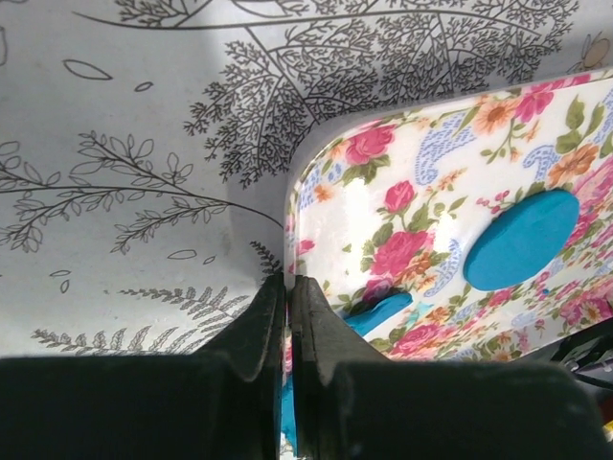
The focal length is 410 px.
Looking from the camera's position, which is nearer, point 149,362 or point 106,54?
point 149,362

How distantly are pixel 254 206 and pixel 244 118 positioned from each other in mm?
29

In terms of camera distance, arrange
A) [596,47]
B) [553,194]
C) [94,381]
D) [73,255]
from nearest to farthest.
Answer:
[94,381]
[73,255]
[596,47]
[553,194]

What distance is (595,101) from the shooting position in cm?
15.2

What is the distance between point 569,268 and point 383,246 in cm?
16.0

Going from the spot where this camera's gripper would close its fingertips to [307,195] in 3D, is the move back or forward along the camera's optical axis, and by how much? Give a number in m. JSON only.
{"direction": "back", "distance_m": 0.023}

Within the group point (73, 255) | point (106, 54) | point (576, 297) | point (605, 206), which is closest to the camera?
point (106, 54)

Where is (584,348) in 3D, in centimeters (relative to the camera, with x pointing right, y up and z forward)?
(26.5, -11.3, 39.1)

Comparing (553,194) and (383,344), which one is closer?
(553,194)

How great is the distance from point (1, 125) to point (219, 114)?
4.6 centimetres

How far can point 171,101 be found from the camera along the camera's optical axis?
95 mm

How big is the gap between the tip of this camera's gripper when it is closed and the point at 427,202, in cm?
5.8

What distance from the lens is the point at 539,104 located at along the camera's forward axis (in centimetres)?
14.1

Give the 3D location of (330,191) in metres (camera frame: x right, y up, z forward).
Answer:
(0.008, 0.012, 0.129)

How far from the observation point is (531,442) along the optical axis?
0.096 ft

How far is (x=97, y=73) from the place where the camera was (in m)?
0.09

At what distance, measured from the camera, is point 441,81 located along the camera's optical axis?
123 mm

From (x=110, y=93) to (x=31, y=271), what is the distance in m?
0.06

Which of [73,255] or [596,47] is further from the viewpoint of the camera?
[596,47]

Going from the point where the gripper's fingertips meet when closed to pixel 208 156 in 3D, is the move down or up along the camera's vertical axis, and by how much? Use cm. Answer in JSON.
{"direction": "up", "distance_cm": 4.0}

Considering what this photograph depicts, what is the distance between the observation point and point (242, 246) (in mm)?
135

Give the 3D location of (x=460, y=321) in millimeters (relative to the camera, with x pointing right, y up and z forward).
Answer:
(88, -53, 237)

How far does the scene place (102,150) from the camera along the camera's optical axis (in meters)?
0.10

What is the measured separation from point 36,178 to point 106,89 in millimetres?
27

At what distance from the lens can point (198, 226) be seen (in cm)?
12.2

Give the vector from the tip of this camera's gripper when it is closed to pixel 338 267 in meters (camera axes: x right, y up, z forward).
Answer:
(0.017, 0.006, 0.007)

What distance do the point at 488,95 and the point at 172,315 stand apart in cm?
12.4
